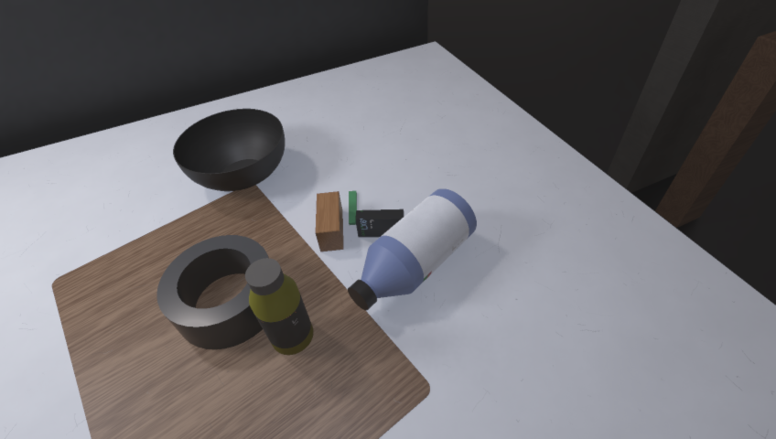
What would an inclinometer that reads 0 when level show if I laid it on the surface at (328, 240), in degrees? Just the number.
90
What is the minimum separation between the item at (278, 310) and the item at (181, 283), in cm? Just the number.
0.9
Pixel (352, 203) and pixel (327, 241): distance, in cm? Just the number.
8.3
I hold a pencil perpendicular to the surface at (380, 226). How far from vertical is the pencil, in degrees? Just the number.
90
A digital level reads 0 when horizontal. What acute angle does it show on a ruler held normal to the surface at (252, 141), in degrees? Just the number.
45
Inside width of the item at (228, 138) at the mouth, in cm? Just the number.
14.6
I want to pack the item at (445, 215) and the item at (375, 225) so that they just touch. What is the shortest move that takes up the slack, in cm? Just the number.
0.5
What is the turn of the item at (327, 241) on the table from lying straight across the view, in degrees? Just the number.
85
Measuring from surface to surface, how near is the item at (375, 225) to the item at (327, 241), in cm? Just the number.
1.9
